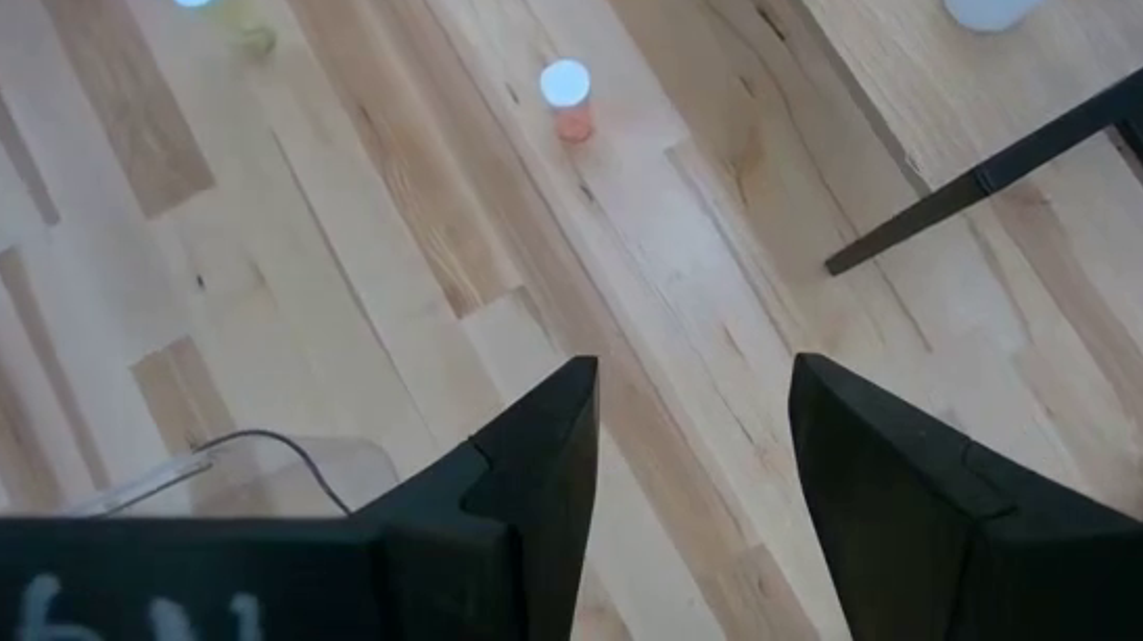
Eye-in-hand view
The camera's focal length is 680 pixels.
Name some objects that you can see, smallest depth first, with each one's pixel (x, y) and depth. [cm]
- orange bottle with white cap: [565, 86]; 35.2 cm
- clear plastic container: [243, 477]; 37.9 cm

